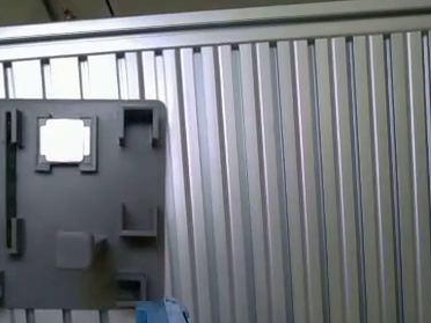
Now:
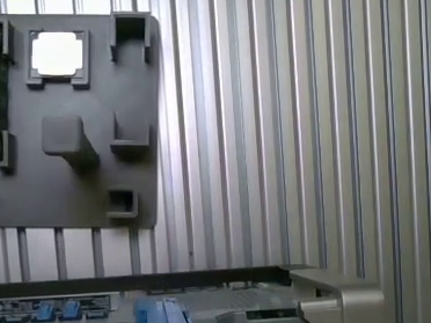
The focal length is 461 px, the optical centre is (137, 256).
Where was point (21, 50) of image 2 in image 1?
[29, 135]
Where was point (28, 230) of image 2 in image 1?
[36, 311]
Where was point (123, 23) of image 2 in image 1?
[131, 113]
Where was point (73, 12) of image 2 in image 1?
[80, 95]
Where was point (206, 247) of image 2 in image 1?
out of view
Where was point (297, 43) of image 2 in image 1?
[303, 125]
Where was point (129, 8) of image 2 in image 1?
[136, 90]
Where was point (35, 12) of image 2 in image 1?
[42, 96]
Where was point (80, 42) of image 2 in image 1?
[88, 128]
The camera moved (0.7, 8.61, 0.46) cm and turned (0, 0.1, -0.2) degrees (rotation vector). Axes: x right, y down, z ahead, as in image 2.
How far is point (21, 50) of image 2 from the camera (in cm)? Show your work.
Same point in image 1: (29, 135)
Lens distortion: small
Corrected for the turn = (29, 135) rotated by (0, -0.1, 0.2) degrees = (29, 135)
Parallax in y = 135 - 50 = 85 px
Pixels from centre = 135 - 256 = -121 px
Depth = (focal length * move down - pixels from centre * move ahead) / parallax = (461 * 8.61 - (-121) * 0.46) / 85 = (3969.21 - (-55.66)) / 85 = 4024.87 / 85 = 47.4 cm
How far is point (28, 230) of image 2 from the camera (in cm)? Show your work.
Same point in image 1: (36, 311)
Lens distortion: small
Corrected for the turn = (36, 311) rotated by (0, -0.1, 0.2) degrees = (35, 311)
Parallax in y = 311 - 230 = 81 px
Pixels from centre = 311 - 256 = 55 px
Depth = (focal length * move down - pixels from centre * move ahead) / parallax = (461 * 8.61 - 55 * 0.46) / 81 = (3969.21 - 25.3) / 81 = 3943.91 / 81 = 48.7 cm
